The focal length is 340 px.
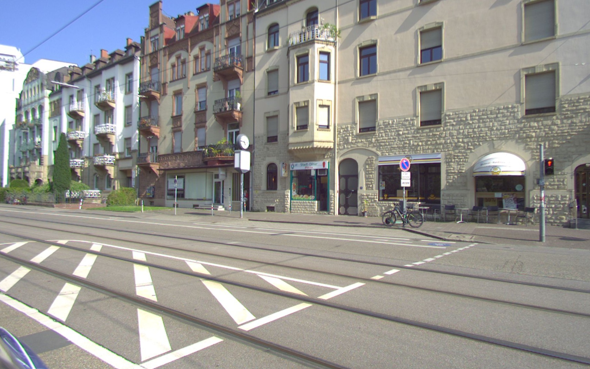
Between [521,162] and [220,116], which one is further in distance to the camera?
[220,116]

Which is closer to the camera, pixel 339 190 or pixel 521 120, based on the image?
pixel 521 120

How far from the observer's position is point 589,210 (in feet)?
49.7

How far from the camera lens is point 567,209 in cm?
1530

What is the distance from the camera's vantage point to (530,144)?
16.2 m

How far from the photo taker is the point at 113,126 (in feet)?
128

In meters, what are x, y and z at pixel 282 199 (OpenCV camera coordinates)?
(-0.91, 1.02, 24.80)

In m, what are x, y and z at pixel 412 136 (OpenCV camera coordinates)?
(6.68, -2.69, 19.52)

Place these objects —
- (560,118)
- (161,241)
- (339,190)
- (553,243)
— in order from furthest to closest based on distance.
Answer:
(339,190) > (560,118) > (553,243) > (161,241)

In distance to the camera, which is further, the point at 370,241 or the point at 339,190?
the point at 339,190

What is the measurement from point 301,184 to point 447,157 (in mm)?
11175

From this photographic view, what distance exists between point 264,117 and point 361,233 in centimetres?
1431

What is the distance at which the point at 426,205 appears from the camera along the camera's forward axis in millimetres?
18883

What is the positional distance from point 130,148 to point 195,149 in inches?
434

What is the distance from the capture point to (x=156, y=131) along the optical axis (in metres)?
34.2

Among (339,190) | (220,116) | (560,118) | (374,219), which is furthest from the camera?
(220,116)

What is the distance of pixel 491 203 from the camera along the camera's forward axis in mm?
17813

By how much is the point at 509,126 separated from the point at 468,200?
13.1 feet

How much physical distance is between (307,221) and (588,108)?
45.7 ft

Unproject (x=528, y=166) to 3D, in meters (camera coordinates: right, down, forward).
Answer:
(11.11, -0.82, 16.27)

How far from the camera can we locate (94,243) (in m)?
10.1

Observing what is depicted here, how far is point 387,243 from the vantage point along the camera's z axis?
11536 mm

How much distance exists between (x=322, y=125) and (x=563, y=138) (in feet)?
41.4
